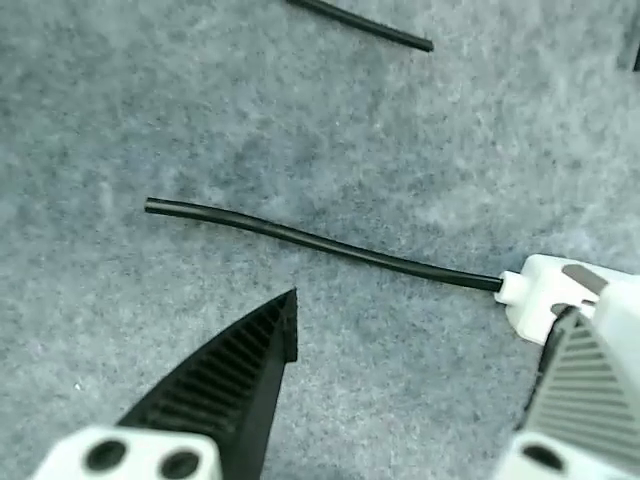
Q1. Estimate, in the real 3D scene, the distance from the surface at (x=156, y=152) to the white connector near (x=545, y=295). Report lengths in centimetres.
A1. They're about 13.9 centimetres apart.

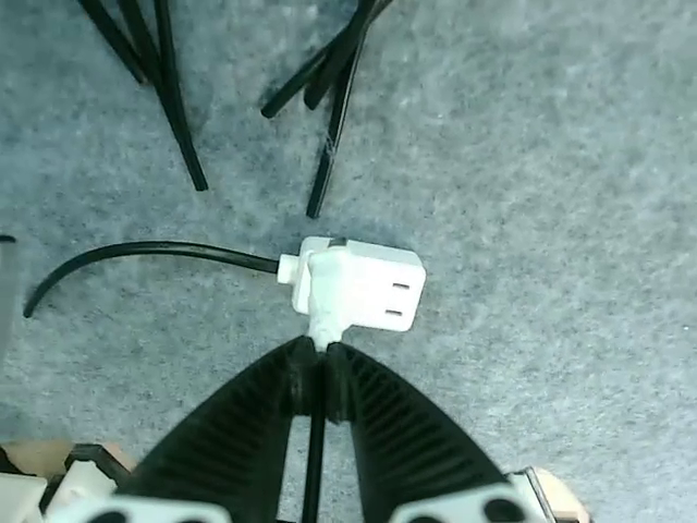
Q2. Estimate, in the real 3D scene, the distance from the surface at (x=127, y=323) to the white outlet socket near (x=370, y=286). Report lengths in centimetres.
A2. They're about 11.0 centimetres apart.

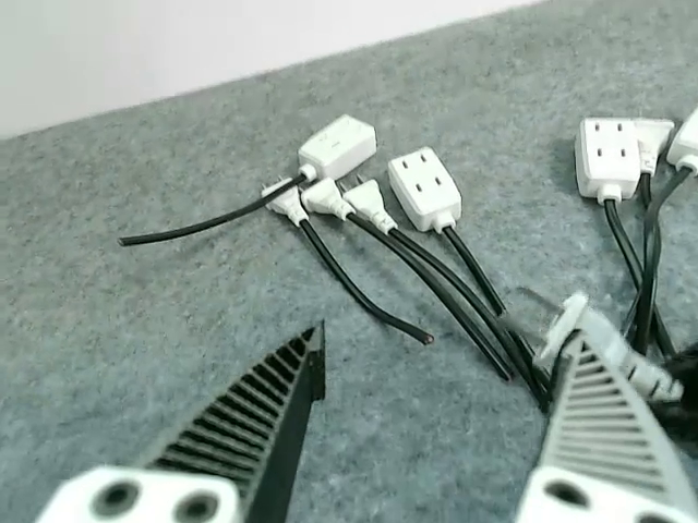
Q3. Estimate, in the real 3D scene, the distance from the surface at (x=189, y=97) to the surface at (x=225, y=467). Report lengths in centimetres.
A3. They're about 40.2 centimetres apart.

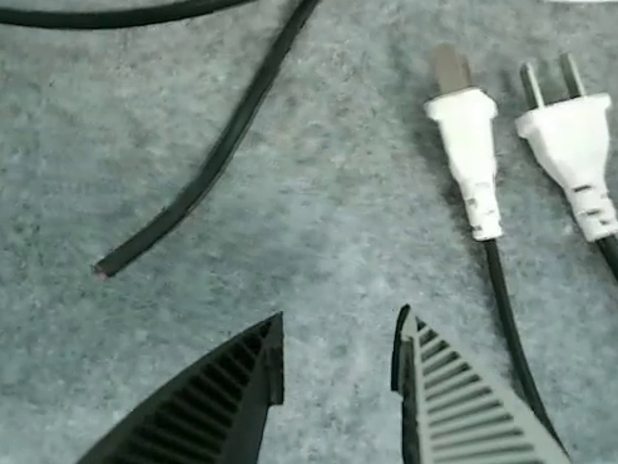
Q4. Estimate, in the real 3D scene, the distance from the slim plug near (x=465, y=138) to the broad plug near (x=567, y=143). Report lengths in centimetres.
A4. They're about 2.9 centimetres apart.

